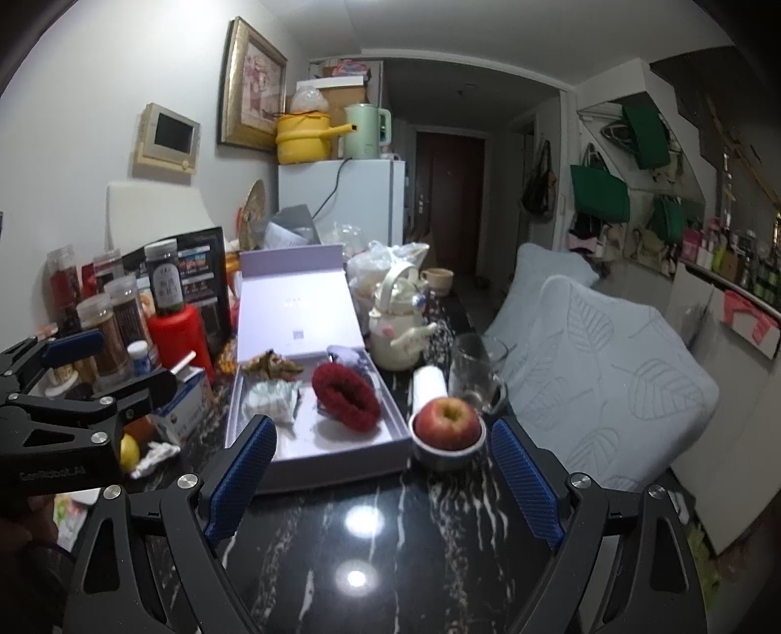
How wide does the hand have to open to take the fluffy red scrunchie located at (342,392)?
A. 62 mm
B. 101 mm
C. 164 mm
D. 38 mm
A

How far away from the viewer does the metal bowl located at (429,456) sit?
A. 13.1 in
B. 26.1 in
A

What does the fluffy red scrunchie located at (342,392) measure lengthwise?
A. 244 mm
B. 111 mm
B

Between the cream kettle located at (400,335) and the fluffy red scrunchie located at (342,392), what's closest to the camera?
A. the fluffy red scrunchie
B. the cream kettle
A

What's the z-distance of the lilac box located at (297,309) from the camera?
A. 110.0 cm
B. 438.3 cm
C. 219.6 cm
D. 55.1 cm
D

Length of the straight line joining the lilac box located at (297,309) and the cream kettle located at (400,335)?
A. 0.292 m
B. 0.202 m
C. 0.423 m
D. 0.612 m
B

